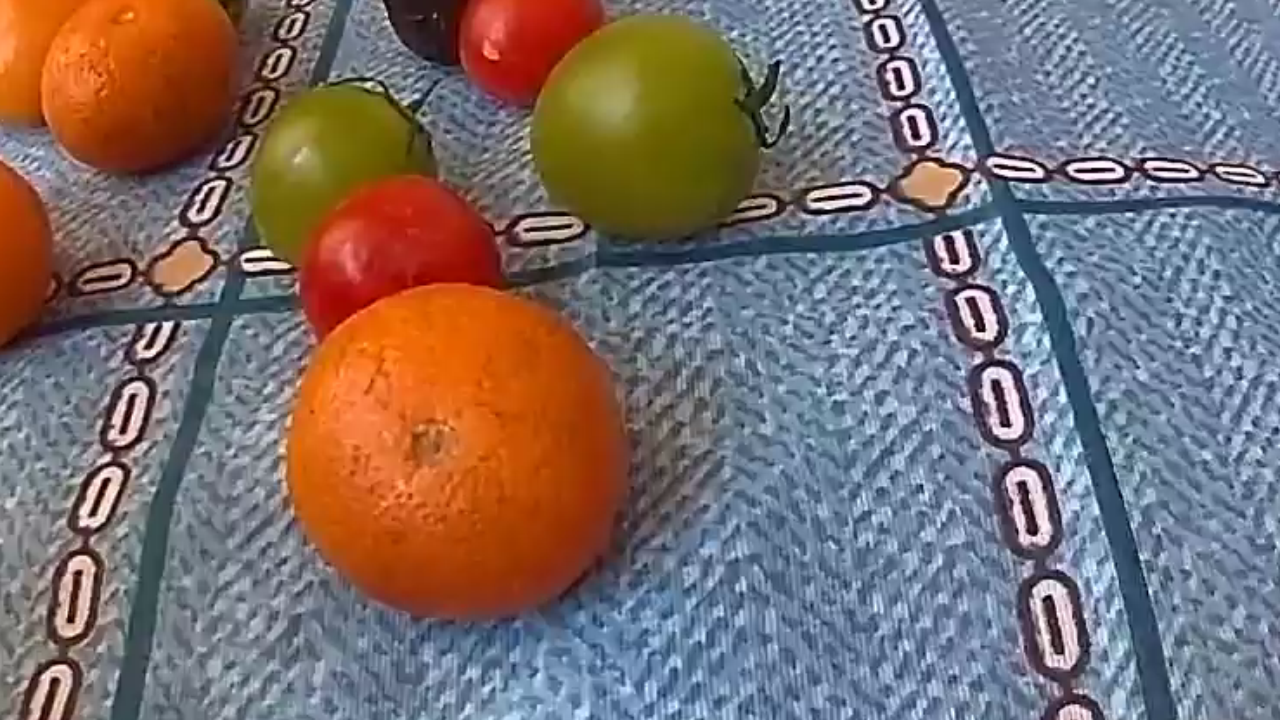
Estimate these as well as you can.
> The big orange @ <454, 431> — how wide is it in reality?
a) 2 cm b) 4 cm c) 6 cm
b
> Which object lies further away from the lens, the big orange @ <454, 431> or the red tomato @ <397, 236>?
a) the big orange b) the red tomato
b
